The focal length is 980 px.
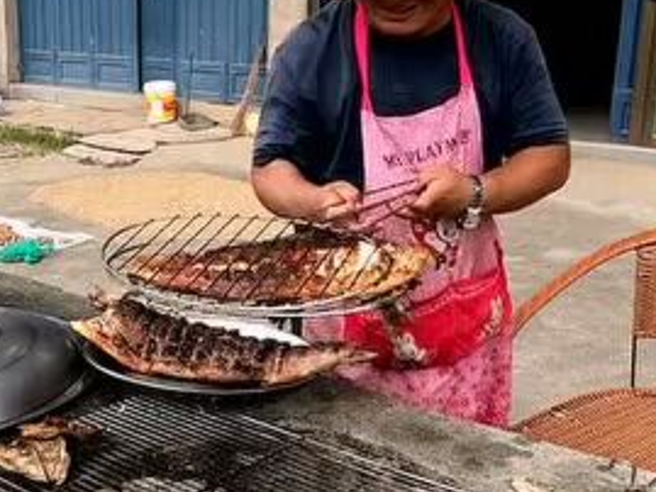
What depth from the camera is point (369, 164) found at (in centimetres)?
252

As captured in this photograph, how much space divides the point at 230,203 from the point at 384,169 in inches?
215

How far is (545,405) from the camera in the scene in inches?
175

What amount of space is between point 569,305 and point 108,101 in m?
8.74

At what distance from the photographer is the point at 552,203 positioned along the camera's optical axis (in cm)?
811

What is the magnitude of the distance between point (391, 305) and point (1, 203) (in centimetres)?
656

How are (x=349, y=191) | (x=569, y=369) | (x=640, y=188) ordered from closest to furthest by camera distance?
(x=349, y=191) → (x=569, y=369) → (x=640, y=188)

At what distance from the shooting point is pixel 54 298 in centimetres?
298

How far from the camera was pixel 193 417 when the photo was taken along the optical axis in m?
2.16

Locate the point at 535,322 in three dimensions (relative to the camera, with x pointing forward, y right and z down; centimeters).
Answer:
(553, 112, 43)

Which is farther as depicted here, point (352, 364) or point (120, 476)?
point (352, 364)

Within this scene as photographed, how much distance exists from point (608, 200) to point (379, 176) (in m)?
5.95

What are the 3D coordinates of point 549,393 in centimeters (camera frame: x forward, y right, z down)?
(458, 100, 67)

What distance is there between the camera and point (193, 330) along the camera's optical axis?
2368 millimetres

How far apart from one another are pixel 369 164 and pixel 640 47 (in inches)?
280

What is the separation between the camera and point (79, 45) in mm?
13263

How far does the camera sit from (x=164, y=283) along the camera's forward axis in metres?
1.98

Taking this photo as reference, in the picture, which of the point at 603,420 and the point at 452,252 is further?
the point at 603,420

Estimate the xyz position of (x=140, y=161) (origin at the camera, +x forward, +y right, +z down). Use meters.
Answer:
(9.79, -1.89, -0.85)

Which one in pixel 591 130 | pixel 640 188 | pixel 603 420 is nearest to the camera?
pixel 603 420

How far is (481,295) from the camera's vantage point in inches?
101

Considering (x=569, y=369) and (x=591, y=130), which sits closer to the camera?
(x=569, y=369)

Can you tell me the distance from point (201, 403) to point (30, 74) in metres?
12.8
